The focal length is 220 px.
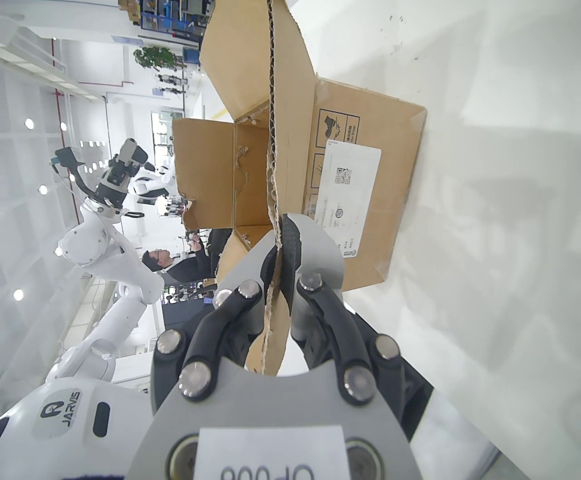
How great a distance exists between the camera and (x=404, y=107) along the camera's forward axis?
0.219m

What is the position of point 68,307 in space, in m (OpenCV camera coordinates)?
(-5.675, 2.018, 5.415)

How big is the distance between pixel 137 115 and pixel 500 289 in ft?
25.888

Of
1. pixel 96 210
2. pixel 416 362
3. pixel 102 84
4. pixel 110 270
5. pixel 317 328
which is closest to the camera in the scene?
pixel 317 328

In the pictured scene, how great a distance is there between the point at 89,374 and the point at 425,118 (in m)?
0.814

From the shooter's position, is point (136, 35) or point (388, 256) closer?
point (388, 256)

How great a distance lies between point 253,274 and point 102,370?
687 millimetres

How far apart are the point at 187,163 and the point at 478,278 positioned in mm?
497

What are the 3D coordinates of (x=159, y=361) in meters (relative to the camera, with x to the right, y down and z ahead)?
(-0.038, 0.039, 0.064)

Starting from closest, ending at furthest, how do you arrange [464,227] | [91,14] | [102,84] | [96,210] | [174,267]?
[464,227]
[96,210]
[174,267]
[91,14]
[102,84]

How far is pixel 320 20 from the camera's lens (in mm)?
392

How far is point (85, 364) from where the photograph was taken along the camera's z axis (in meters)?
0.485

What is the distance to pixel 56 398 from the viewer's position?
0.319 metres

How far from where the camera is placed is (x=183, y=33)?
429.1 centimetres

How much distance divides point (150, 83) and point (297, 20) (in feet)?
23.517

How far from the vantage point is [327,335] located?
0.073m

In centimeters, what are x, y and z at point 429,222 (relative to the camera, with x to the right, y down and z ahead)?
(17.3, -1.0, 25.2)

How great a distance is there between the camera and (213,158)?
0.450m

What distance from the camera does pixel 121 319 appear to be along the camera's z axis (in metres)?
0.599

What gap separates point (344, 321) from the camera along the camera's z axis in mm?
72

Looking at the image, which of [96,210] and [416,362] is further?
[96,210]

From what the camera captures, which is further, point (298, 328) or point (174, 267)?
point (174, 267)

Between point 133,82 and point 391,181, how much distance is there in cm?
772.7
